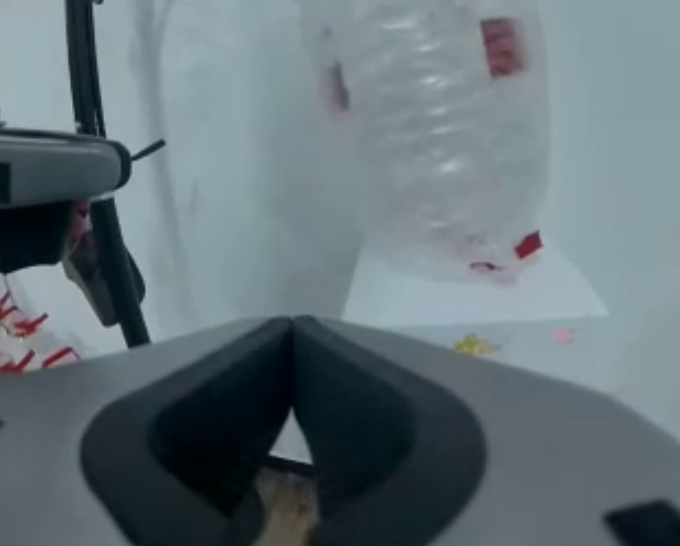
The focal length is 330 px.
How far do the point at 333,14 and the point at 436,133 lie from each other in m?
0.17

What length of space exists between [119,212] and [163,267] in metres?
0.19

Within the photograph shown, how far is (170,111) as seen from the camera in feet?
1.97

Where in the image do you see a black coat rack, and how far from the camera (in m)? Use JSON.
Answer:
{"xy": [84, 34], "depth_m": 0.346}

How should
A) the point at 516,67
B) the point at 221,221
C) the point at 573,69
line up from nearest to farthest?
the point at 516,67
the point at 573,69
the point at 221,221

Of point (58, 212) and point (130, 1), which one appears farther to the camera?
point (130, 1)

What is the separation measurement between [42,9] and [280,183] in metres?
0.92

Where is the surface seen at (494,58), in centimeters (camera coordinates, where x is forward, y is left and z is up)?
(26.6, -15.8, 19.2)

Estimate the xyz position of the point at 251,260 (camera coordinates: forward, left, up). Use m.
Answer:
(0.715, 0.188, 0.021)

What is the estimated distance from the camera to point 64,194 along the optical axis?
0.12 m

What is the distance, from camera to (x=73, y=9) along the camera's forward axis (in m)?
0.32

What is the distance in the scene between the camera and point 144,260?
0.79 m

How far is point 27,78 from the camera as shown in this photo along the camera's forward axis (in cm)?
62.8

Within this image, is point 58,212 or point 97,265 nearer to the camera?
point 58,212

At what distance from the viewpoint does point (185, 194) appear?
26.85 inches

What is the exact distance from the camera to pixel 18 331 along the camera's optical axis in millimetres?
957

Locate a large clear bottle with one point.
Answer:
(434, 67)

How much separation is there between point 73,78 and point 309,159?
17.78 inches

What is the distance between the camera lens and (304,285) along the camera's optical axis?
2.332 feet
